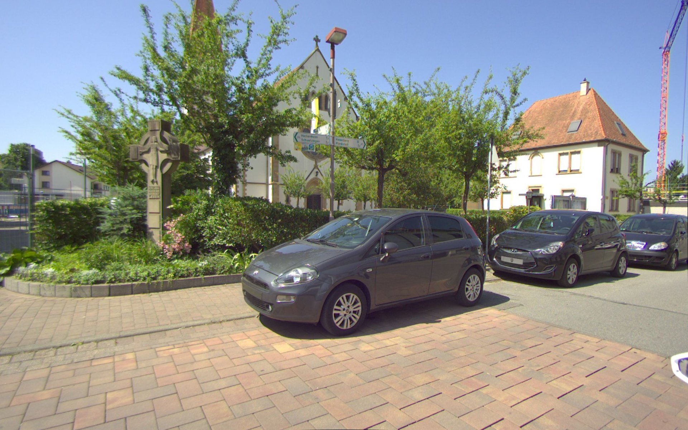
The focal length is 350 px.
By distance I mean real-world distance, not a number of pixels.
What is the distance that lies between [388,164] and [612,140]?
33.1 m

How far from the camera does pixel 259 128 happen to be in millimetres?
7116

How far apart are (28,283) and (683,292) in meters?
11.6

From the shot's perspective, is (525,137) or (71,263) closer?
(71,263)

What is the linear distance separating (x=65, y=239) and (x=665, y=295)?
12.5 m

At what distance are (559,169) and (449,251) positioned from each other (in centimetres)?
3528

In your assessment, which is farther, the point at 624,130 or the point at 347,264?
the point at 624,130

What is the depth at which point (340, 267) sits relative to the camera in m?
4.14

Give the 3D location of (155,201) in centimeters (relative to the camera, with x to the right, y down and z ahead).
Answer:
(-400, -32, 738)

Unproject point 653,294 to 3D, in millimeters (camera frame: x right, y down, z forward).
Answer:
(5816, 1392, 6678)

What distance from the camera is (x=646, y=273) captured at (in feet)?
30.0

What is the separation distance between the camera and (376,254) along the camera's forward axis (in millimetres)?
4545

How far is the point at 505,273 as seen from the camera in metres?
8.39

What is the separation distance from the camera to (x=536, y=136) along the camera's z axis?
9.93 metres

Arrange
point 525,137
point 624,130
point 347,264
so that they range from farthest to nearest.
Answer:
point 624,130, point 525,137, point 347,264

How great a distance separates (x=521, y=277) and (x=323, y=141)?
5386 mm

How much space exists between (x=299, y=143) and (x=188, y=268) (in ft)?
9.82

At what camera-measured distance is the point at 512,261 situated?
7714 millimetres

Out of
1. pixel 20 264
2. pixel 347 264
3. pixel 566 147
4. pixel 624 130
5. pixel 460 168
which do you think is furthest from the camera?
pixel 624 130

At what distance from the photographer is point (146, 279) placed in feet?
18.7

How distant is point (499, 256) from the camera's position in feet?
24.9

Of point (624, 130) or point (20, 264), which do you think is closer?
point (20, 264)

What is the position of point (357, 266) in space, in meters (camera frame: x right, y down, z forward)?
(0.13, 0.56, 4.24)
